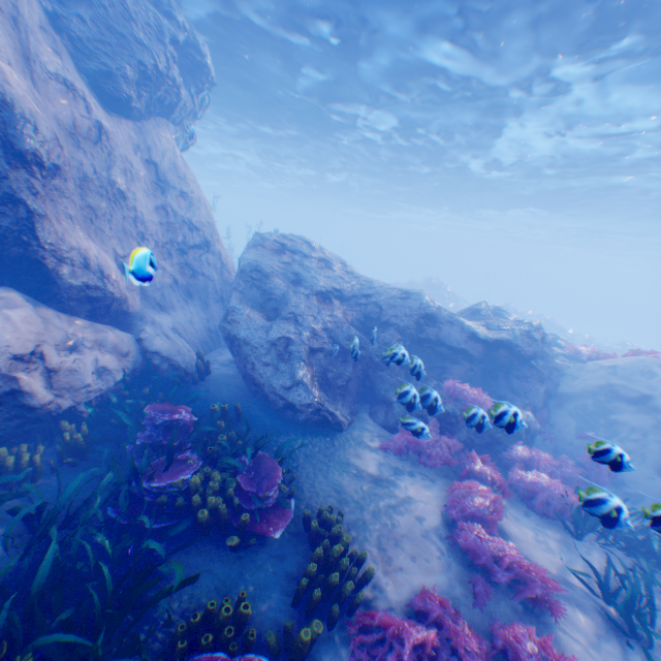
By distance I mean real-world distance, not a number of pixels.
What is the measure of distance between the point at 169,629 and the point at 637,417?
42.5 ft

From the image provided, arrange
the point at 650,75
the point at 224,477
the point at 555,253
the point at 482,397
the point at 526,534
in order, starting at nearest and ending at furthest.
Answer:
the point at 224,477 < the point at 526,534 < the point at 482,397 < the point at 650,75 < the point at 555,253

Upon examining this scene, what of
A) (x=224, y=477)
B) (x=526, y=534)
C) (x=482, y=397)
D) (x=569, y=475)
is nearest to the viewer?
(x=224, y=477)

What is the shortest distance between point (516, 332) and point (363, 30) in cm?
1163

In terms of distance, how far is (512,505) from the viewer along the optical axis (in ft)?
24.0

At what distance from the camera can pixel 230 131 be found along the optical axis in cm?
2436

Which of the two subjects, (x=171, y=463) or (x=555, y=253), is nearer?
(x=171, y=463)

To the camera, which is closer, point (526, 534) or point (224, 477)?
point (224, 477)

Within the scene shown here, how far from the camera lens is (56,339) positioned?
264 inches

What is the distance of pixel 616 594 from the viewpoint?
5.91 m

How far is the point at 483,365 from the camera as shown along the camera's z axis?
11102mm

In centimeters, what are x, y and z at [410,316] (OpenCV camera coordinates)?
(260, -45, 1073)

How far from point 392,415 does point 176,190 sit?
1040 centimetres

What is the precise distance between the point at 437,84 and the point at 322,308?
11.4 m

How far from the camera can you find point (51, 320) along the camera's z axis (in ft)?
22.4

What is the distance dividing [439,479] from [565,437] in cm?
615

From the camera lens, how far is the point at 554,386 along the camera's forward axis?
11859 mm

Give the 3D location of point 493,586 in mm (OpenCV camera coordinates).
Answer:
(2632, 4136, 5348)

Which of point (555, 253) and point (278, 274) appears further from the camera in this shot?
point (555, 253)

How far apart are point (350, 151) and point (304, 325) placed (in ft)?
65.2

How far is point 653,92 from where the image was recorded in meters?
12.2

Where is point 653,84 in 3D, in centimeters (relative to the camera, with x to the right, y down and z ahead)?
(1151, -878, 1178)

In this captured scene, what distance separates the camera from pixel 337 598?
4.56m
